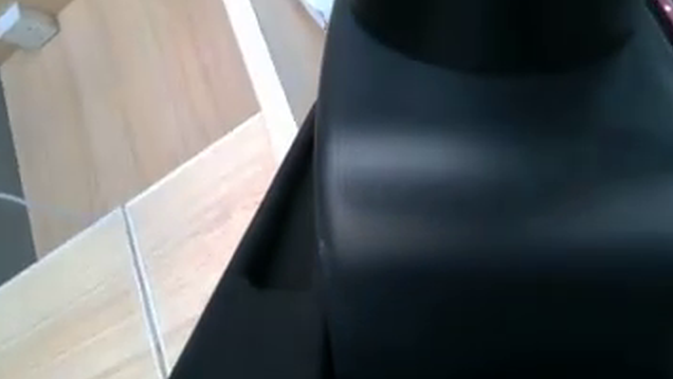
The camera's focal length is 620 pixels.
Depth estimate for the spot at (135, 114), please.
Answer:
Somewhere near 1.22 metres.
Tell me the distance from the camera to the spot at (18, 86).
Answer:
About 1.42 metres.
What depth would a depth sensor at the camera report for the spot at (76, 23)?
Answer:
That's 1.33 metres.
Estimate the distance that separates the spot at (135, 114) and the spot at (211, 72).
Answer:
Around 0.19 metres.
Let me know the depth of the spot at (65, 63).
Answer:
I'd estimate 1.34 metres.
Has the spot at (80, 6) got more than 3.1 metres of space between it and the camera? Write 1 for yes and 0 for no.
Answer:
0
